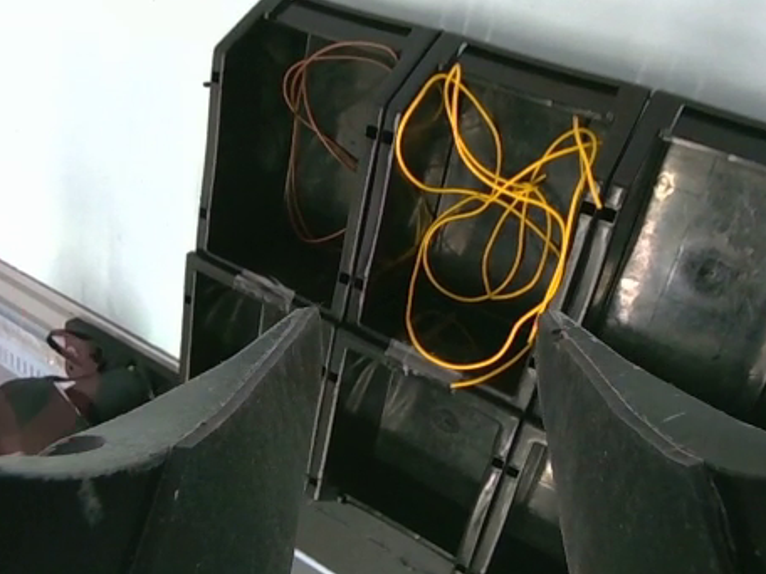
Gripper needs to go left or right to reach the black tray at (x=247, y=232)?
left
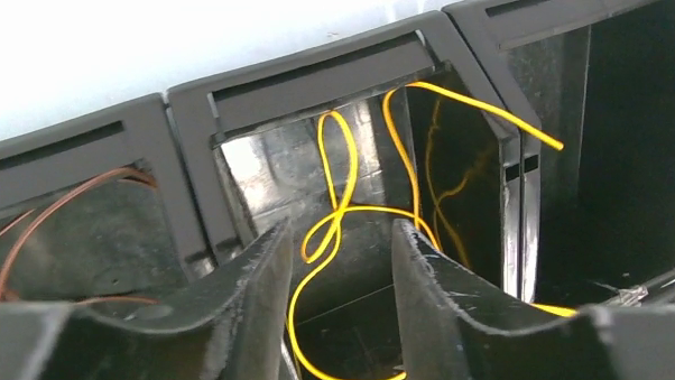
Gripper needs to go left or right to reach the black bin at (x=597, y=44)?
right
